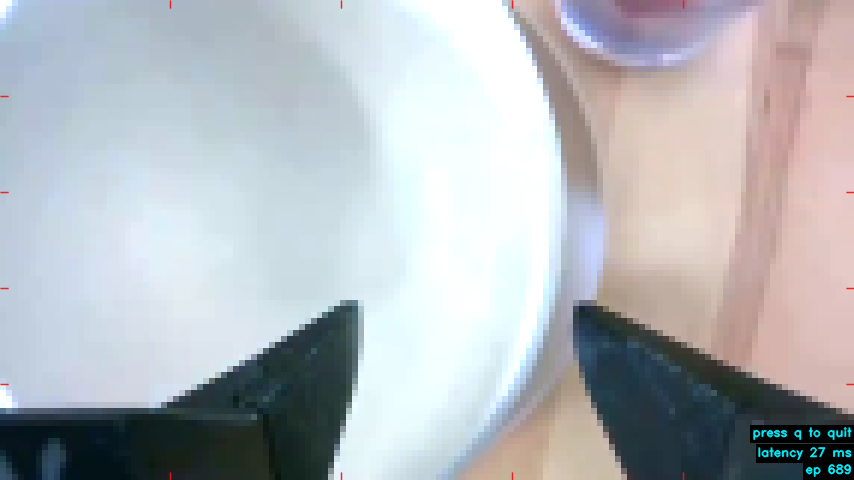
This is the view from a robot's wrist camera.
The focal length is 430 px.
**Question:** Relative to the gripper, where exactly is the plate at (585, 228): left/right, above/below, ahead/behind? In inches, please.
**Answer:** Right by 1.7 inches / up by 0.4 inches / forward by 1.7 inches.

